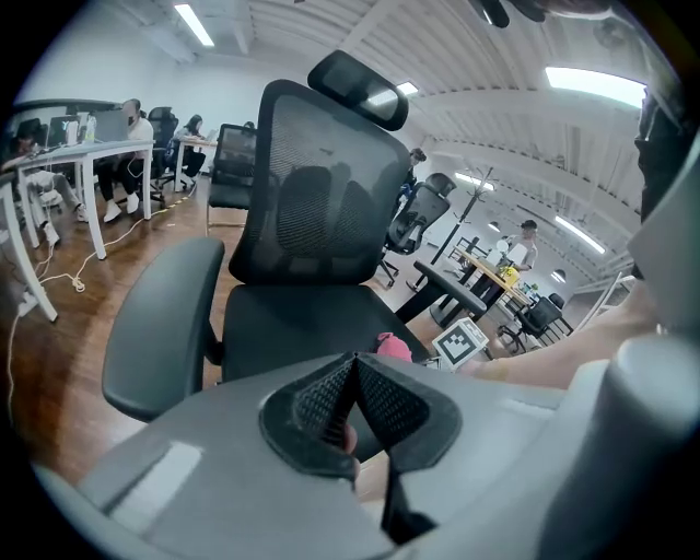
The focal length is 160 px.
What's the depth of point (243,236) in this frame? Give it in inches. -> Depth: 13.3 in.
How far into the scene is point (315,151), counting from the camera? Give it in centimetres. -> About 35.1 cm from the camera.
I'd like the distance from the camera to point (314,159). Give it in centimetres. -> It's roughly 35.7 cm from the lens.
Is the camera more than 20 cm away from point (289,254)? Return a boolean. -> True
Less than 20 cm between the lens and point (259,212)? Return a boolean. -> False
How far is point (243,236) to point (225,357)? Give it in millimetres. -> I get 260 mm.
